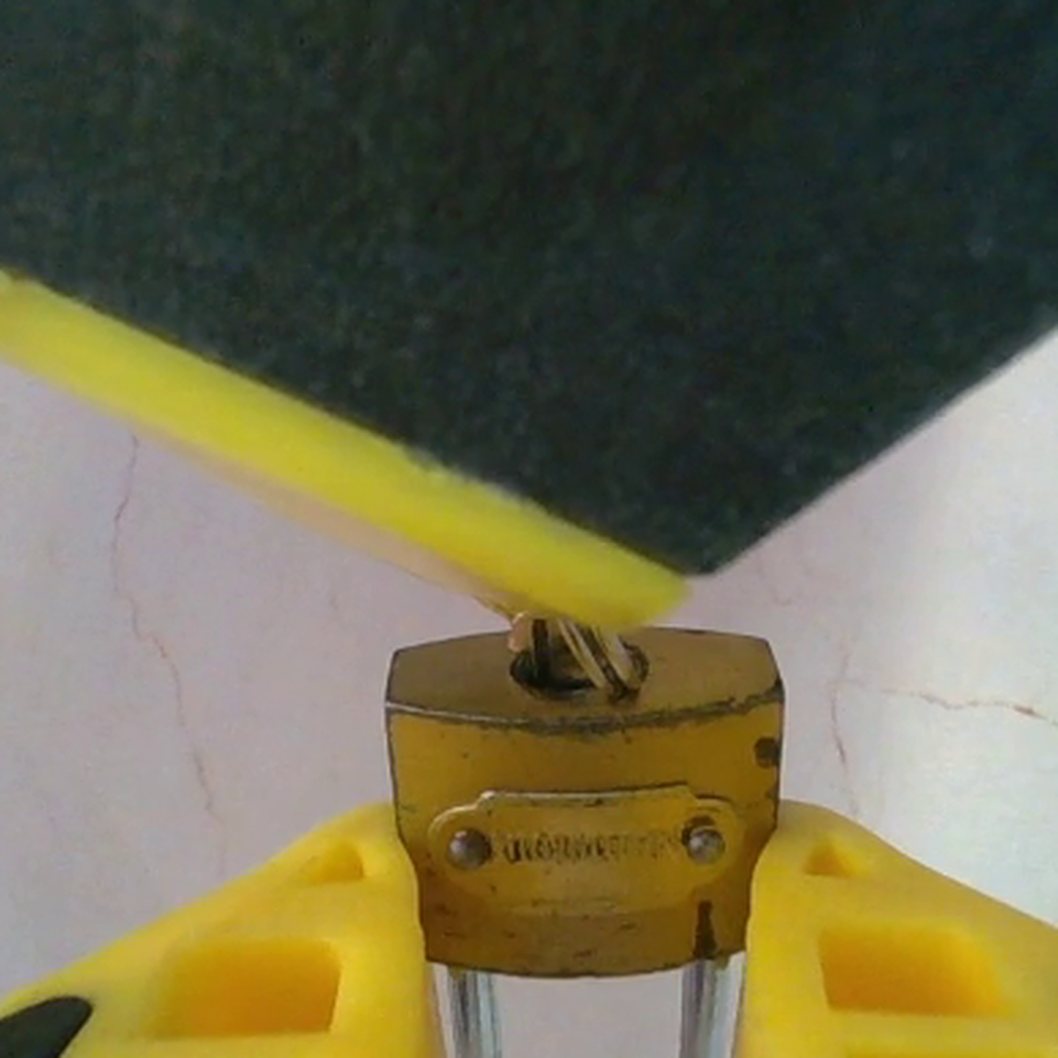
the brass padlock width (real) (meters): 0.029
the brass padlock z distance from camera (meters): 0.080
